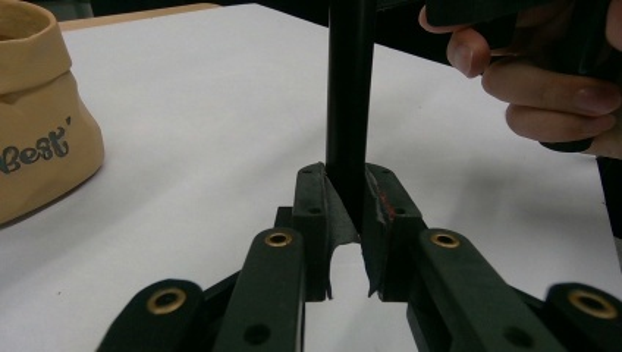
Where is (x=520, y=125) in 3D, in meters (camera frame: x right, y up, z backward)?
(0.109, 0.027, -0.165)

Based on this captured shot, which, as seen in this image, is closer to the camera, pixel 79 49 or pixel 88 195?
pixel 88 195

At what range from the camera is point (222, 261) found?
0.487 ft

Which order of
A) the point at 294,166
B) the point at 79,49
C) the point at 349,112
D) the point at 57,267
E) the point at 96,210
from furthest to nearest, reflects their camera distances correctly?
1. the point at 79,49
2. the point at 294,166
3. the point at 96,210
4. the point at 57,267
5. the point at 349,112

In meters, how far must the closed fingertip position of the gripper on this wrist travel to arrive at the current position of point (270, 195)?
0.080

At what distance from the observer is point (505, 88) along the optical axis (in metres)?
0.160

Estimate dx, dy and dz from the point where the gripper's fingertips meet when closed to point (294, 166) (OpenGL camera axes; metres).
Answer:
(-0.021, 0.014, -0.097)

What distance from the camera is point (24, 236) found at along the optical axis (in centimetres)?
14.3

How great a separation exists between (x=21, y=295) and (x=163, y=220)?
59mm

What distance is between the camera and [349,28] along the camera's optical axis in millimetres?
73

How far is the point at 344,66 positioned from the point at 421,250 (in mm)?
45

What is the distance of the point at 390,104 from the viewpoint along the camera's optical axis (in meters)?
0.302

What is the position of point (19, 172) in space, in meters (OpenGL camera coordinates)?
(-0.126, 0.002, -0.136)

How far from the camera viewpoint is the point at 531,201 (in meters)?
0.220

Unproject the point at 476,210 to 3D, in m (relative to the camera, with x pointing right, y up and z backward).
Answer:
(0.105, -0.022, -0.203)

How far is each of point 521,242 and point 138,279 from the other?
0.205 metres

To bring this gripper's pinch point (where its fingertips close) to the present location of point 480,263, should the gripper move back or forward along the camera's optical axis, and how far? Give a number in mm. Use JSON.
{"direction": "back", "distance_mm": 53}

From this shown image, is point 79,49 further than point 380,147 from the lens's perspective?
Yes

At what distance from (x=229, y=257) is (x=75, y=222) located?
0.077 metres

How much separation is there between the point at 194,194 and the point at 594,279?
22.7cm

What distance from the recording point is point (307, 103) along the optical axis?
280mm

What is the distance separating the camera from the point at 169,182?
0.182 metres

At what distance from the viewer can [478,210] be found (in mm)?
204

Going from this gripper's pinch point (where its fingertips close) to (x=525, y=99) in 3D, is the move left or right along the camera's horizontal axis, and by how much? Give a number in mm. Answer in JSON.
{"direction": "right", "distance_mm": 95}

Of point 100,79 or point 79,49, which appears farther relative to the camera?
point 79,49

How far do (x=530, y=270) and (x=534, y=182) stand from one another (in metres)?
0.095

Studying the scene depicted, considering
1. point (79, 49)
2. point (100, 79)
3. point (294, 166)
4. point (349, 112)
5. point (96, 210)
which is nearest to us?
point (349, 112)
